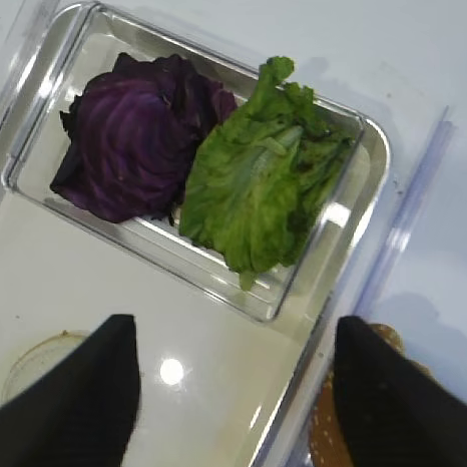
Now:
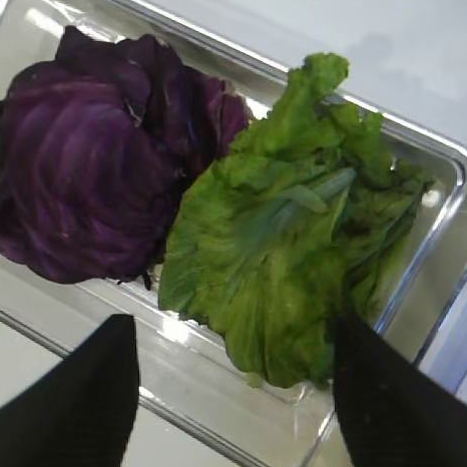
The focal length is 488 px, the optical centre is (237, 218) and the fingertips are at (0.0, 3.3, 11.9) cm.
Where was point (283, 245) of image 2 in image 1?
[261, 182]
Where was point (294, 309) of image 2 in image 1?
[269, 221]
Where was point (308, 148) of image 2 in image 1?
[273, 114]
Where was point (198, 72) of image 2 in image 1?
[206, 78]
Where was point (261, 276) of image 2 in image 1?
[247, 205]
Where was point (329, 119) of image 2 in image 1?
[284, 95]
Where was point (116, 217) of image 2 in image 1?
[155, 166]
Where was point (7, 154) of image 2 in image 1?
[83, 129]
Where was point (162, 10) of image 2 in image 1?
[184, 39]
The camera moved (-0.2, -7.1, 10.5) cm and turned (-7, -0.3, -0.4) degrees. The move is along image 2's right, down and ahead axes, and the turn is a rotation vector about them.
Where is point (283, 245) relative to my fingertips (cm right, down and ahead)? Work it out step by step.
Same point in image 1: (261, 182)
Lens distortion: small
Without the rotation = (261, 182) rotated by (7, 0.3, 0.4) degrees = (264, 121)
Parallax in y = 121 - 245 = -124 px
Pixels from centre = 121 - 218 = -97 px
Depth = (focal length * move down - pixels from centre * move ahead) / parallax = (488 * (-7.1) - (-97) * 10.5) / (-124) = (-3464.8 - (-1018.5)) / (-124) = -2446.3 / (-124) = 19.7 cm
Right of the camera = (x - centre x) * depth / focal length = (283 - 237) * 19.7 / 488 = 1.9 cm
Down from the camera = (y - centre y) * depth / focal length = (245 - 218) * 19.7 / 488 = 1.1 cm
Offset = (right, down, depth) - fingertips = (1.9, 1.1, 19.7) - (0.0, 3.3, 11.9) = (1.9, -2.2, 7.8) cm
Would the fingertips close on that exact spot? no
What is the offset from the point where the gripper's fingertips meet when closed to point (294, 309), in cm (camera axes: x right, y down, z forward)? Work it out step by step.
Same point in image 1: (269, 221)
Lens distortion: small
Without the rotation = (269, 221) rotated by (7, 0.3, 0.4) degrees = (272, 161)
Parallax in y = 161 - 309 = -148 px
Pixels from centre = 161 - 218 = -57 px
Depth = (focal length * move down - pixels from centre * move ahead) / parallax = (488 * (-7.1) - (-57) * 10.5) / (-148) = (-3464.8 - (-598.5)) / (-148) = -2866.3 / (-148) = 19.4 cm
Right of the camera = (x - centre x) * depth / focal length = (294 - 237) * 19.4 / 488 = 2.3 cm
Down from the camera = (y - centre y) * depth / focal length = (309 - 218) * 19.4 / 488 = 3.6 cm
Offset = (right, down, depth) - fingertips = (2.3, 3.6, 19.4) - (0.0, 3.3, 11.9) = (2.3, 0.3, 7.5) cm
Would the fingertips close on that exact spot? no
